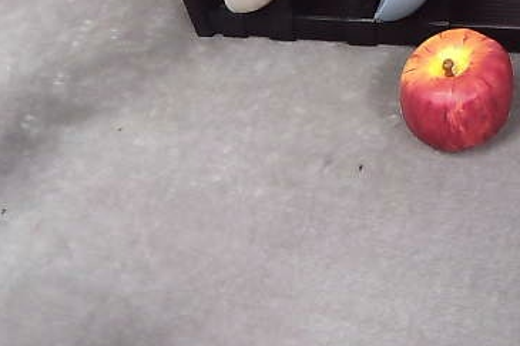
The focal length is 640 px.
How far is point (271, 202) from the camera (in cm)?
46.7
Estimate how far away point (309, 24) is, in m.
0.526
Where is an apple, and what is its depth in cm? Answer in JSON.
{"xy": [459, 76], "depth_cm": 39.5}
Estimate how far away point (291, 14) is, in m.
0.528
